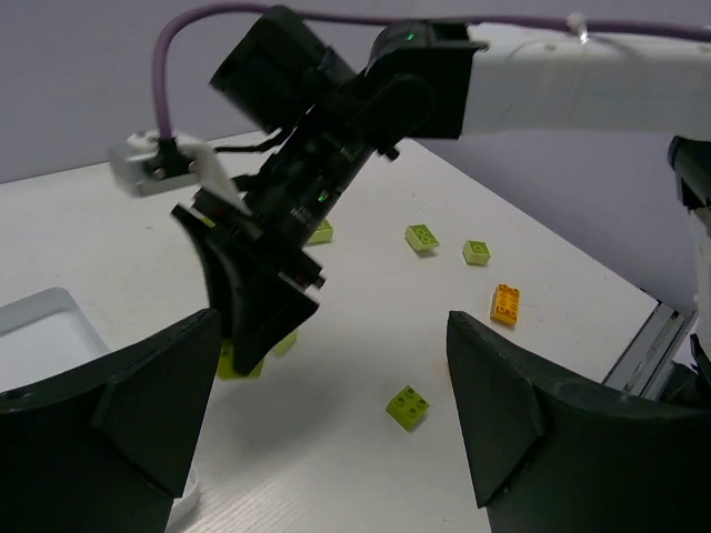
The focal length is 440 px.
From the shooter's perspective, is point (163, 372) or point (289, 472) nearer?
point (163, 372)

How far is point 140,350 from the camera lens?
0.104 meters

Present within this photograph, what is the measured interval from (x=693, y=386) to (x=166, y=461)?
607 millimetres

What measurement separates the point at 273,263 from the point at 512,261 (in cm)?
51.8

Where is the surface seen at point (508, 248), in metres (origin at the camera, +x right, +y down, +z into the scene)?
(0.269, -0.038, 0.726)

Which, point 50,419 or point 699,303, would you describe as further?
point 699,303

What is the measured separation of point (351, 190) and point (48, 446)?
0.707 meters

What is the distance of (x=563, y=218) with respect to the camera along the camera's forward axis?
829 millimetres

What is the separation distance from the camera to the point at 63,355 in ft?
1.410

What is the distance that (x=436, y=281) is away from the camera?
0.627 metres

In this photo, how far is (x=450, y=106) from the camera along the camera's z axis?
272 mm

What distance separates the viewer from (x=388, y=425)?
0.452 meters

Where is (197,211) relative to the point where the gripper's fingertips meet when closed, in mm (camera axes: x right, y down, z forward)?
(-98, -58, 151)

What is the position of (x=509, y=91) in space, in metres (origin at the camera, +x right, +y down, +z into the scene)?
(0.100, -0.111, 0.268)

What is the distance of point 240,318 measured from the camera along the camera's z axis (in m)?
0.307

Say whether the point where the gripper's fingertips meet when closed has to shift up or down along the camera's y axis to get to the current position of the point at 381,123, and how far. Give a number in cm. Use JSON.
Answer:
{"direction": "up", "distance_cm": 11.0}

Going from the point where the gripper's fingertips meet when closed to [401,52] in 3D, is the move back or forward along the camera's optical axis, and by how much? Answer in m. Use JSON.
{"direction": "forward", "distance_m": 0.107}

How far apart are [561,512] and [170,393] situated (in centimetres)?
8.8

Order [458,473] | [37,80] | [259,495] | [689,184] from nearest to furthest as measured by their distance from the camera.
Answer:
[689,184] < [259,495] < [458,473] < [37,80]

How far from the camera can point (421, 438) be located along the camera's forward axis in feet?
1.478

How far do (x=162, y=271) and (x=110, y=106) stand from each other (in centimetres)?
27.6

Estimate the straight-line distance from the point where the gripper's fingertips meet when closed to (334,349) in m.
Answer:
0.366

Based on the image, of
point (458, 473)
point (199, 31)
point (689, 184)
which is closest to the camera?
point (689, 184)

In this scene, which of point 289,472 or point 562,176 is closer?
point 289,472

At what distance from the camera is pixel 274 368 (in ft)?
1.550

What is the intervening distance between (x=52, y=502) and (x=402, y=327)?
0.500 metres

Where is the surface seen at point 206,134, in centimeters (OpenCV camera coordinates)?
(-24.7, -23.8, 76.0)
